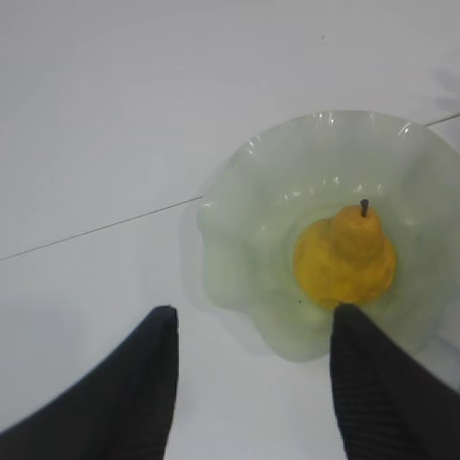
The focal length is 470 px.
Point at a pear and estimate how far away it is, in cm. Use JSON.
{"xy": [344, 259], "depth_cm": 32.3}
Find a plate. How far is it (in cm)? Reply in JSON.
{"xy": [255, 192], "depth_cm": 41.6}
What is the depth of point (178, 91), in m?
0.560
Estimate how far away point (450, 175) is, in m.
0.367
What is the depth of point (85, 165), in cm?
52.1
